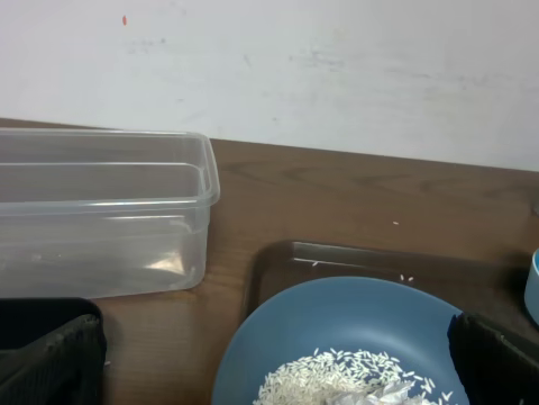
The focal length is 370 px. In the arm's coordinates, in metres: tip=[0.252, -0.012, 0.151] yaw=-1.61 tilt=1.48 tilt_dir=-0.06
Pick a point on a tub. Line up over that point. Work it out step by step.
Tub: pixel (63, 208)
Going straight down, the gripper lands: below the image
Error right in the image: about -0.136 m
Error up in the image: about 0.142 m
Image right, in the arm's axes = (cos(yaw), sin(yaw)) = (cos(-1.61), sin(-1.61)) = (-0.039, -0.999)
Image up, in the arm's axes = (-sin(yaw), cos(yaw)) = (0.999, -0.039)
Move = error right * image right + error up * image up = -0.136 * (-0.039, -0.999) + 0.142 * (0.999, -0.039) = (0.147, 0.130) m
Goal = tip + move = (0.252, -0.012) + (0.147, 0.130) = (0.399, 0.118) m
Length of the move = sqrt(0.147^2 + 0.130^2) = 0.196 m
Already lined up (within 0.02 m)? 0.196 >= 0.02, so no
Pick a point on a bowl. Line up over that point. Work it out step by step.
Bowl: pixel (366, 338)
Going straight down, the gripper lands: below the image
Error right in the image: about 0.095 m
Error up in the image: about 0.133 m
Image right, in the arm's axes = (cos(yaw), sin(yaw)) = (cos(-1.61), sin(-1.61)) = (-0.039, -0.999)
Image up, in the arm's axes = (-sin(yaw), cos(yaw)) = (0.999, -0.039)
Move = error right * image right + error up * image up = 0.095 * (-0.039, -0.999) + 0.133 * (0.999, -0.039) = (0.129, -0.100) m
Goal = tip + move = (0.252, -0.012) + (0.129, -0.100) = (0.381, -0.112) m
Length of the move = sqrt(0.129^2 + (-0.100)^2) = 0.163 m
Already lined up (within 0.02 m)? 0.163 >= 0.02, so no
